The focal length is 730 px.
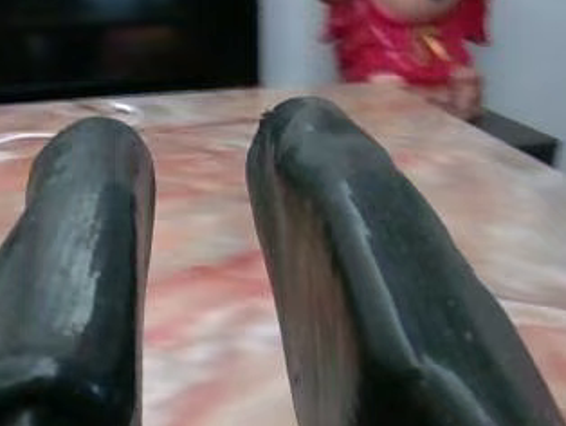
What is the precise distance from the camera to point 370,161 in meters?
0.084

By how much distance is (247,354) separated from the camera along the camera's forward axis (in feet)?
1.145

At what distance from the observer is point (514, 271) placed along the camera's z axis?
0.464 m

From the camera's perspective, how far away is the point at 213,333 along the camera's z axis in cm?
36.8

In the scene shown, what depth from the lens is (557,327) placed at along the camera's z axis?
39.3cm

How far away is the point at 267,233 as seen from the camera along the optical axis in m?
0.096

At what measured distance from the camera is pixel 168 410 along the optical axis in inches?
11.74

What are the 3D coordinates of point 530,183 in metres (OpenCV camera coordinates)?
(0.197, -0.022, 0.614)

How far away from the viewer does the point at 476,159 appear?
690 mm

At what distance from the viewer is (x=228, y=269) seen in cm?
44.4
